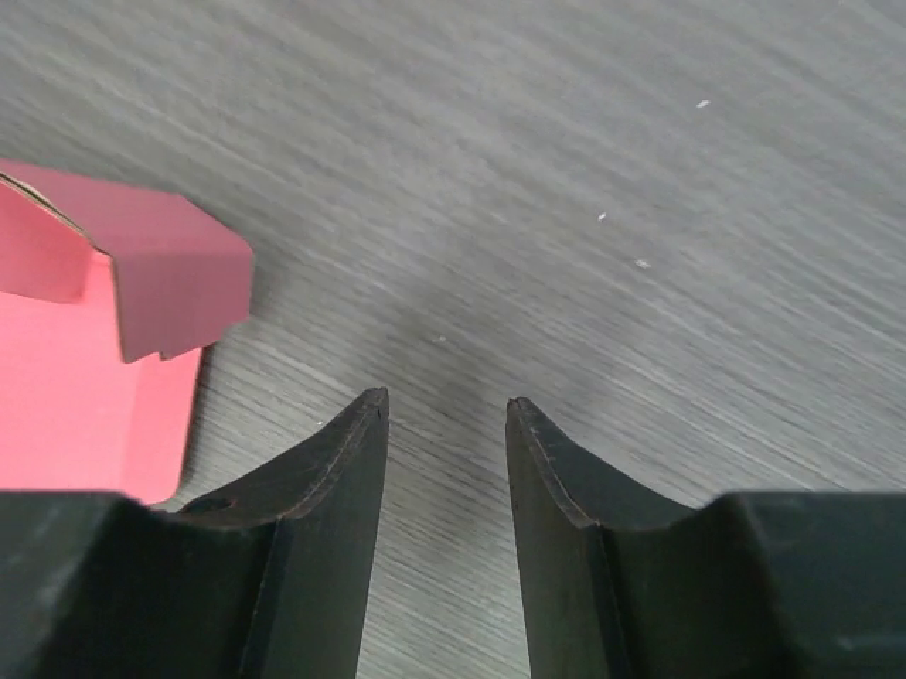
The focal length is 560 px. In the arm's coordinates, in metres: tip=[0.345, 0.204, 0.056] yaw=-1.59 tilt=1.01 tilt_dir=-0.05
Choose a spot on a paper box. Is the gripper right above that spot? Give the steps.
Paper box: pixel (121, 279)
Going straight down, the gripper lands at: (440, 406)
Gap right in the picture: about -0.071 m
Gap up in the picture: about 0.026 m
Picture right, in the arm's axes = (cos(yaw), sin(yaw)) = (cos(-1.59), sin(-1.59)) = (-0.019, -1.000)
Picture up, in the arm's axes = (-sin(yaw), cos(yaw)) = (1.000, -0.019)
Move = gap right * picture right + gap up * picture up = -0.071 * (-0.019, -1.000) + 0.026 * (1.000, -0.019) = (0.027, 0.071) m
Goal = tip + move = (0.345, 0.204) + (0.027, 0.071) = (0.372, 0.275) m
Length of the move = sqrt(0.027^2 + 0.071^2) = 0.076 m
Lined up (within 0.02 m)? 0.076 >= 0.02, so no
